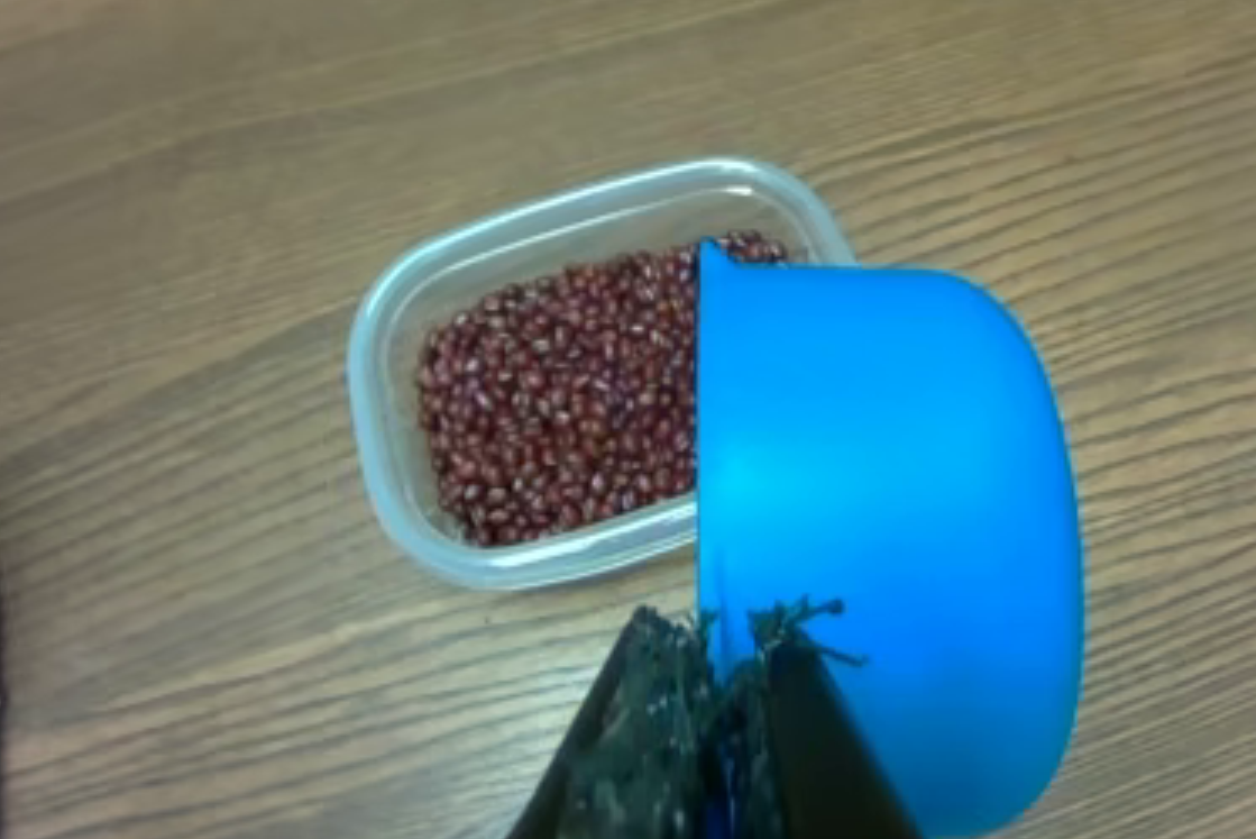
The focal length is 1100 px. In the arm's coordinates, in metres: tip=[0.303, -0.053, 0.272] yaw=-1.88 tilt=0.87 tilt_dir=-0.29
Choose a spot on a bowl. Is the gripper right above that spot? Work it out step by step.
Bowl: pixel (691, 200)
Spot straight below the gripper: (761, 766)
Offset right in the picture ~ -0.024 m
Offset up in the picture ~ 0.173 m
Picture right, in the arm's axes = (cos(yaw), sin(yaw)) = (cos(-1.88), sin(-1.88)) = (-0.304, -0.953)
Picture up, in the arm's axes = (-sin(yaw), cos(yaw)) = (0.953, -0.304)
Move = offset right * picture right + offset up * picture up = -0.024 * (-0.304, -0.953) + 0.173 * (0.953, -0.304) = (0.172, -0.030) m
New position = tip + move = (0.303, -0.053) + (0.172, -0.030) = (0.475, -0.083) m
Distance to move = sqrt(0.172**2 + (-0.030)**2) = 0.175 m
Lined up (within 0.02 m)? 0.175 >= 0.02, so no
